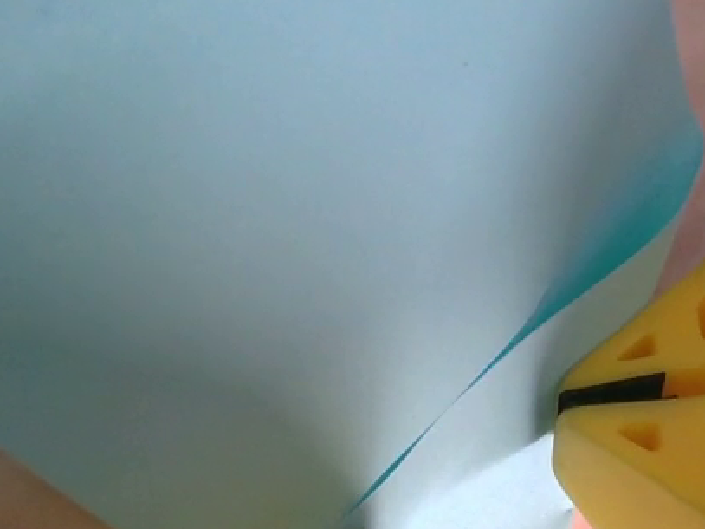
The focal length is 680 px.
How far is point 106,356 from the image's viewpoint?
60mm

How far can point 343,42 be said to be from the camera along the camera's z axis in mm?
67

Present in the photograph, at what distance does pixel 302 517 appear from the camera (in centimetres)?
8.3

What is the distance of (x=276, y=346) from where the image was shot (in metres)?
0.072

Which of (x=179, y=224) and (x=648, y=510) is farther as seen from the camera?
(x=648, y=510)

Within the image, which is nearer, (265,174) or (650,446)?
(265,174)

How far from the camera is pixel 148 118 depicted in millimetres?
57

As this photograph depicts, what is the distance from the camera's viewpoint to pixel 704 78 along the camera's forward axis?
4.40 inches

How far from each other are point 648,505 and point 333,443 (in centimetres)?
4.2

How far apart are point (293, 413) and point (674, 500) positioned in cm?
4.7

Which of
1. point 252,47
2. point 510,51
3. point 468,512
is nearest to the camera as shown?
point 252,47

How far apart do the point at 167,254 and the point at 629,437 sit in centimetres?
6.7

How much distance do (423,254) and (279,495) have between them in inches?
1.32

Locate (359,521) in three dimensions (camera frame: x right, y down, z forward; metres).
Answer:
(0.001, 0.035, 0.090)

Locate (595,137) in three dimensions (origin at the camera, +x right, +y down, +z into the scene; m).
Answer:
(0.034, -0.018, 0.097)

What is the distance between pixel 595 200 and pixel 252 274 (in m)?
0.058

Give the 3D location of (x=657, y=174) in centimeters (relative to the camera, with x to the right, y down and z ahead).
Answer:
(5.0, -1.4, 11.1)

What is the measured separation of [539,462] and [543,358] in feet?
0.072

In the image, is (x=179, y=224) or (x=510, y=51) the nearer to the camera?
(x=179, y=224)

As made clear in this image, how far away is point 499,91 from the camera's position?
8.2 centimetres

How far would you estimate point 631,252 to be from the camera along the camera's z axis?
4.47 inches

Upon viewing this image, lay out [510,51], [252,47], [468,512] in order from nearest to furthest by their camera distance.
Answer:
[252,47], [510,51], [468,512]

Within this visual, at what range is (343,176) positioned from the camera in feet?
0.235
